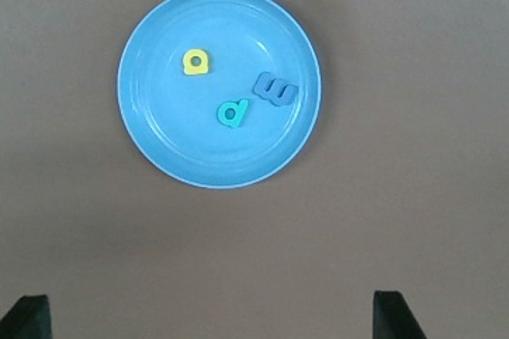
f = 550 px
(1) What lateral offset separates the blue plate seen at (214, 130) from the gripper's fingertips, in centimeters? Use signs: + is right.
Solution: -2.5
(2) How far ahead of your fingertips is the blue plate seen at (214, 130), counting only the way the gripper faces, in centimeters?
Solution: 39.0
